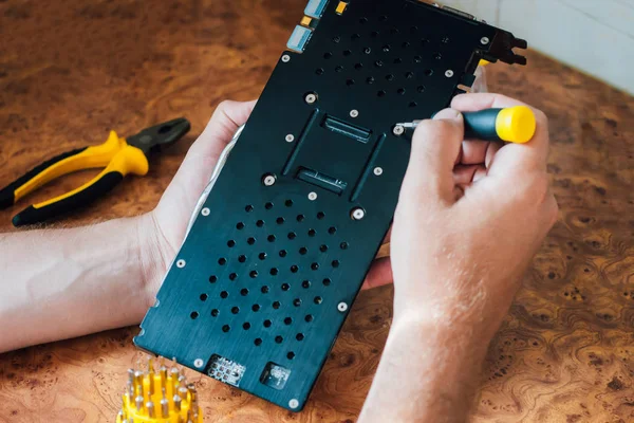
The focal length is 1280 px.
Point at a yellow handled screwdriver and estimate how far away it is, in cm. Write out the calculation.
Location: (492, 125)
Endpoints: (394, 127), (536, 124)
Span in pixels = √((536 − 394)² + (127 − 124)²) = 142 px
Real span ≈ 8.8 cm
Depth = focal length × real span / span in pixels = 1280 × 8.8 / 142 = 79.3 cm
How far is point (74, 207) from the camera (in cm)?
101.2
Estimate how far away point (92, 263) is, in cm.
95.8
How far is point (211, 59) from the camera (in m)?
1.134
